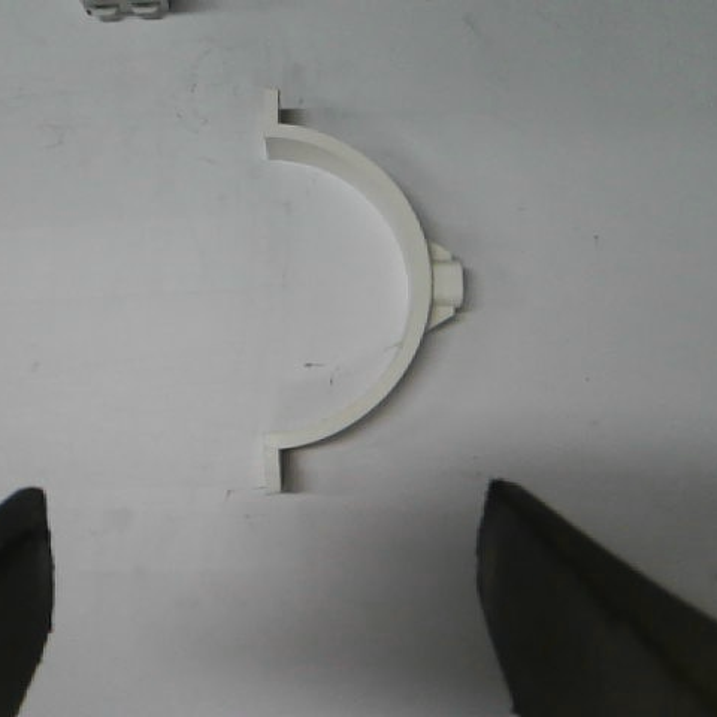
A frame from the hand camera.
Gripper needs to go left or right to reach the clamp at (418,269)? right
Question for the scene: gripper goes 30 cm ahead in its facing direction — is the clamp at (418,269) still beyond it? nope
